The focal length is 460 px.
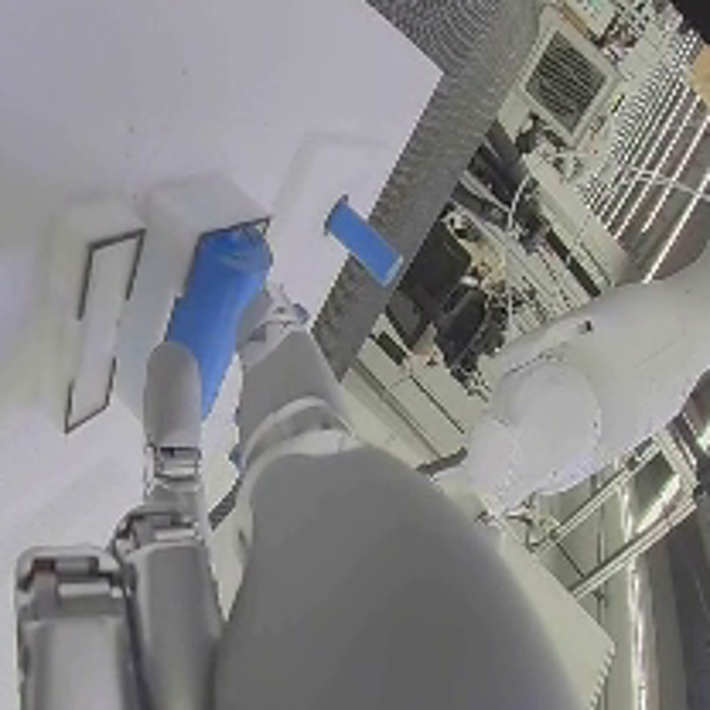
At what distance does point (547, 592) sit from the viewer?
1249 mm

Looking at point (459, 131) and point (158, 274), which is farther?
point (459, 131)

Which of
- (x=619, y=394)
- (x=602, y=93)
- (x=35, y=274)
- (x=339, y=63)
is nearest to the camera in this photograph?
(x=35, y=274)

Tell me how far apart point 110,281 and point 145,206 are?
0.069 feet

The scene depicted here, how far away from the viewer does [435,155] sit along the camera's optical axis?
439 mm

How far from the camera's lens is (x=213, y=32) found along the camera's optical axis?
0.369ft

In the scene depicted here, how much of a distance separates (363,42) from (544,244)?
67.8 centimetres

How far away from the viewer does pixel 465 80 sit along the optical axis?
1.245 feet

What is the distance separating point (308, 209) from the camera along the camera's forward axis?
23.1 centimetres

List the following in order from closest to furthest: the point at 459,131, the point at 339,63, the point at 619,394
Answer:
the point at 339,63, the point at 619,394, the point at 459,131

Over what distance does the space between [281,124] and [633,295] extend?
1.171 ft

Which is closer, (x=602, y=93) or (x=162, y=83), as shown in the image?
(x=162, y=83)

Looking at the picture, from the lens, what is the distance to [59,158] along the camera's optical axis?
88 mm

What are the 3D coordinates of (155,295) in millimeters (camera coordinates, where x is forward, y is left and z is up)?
(126, 57, 16)

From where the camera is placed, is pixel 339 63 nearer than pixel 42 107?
No

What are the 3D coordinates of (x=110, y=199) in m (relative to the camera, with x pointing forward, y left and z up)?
(0.109, 0.061, 0.035)

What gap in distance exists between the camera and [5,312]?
0.297 ft

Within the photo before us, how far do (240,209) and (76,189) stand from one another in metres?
0.057

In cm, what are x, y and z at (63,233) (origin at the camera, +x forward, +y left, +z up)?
(9.7, 6.8, 2.7)

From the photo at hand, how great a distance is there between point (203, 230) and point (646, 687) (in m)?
2.570

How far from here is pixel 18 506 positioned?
128 mm

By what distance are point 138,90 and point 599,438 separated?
372 mm

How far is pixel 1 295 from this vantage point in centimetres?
8.8
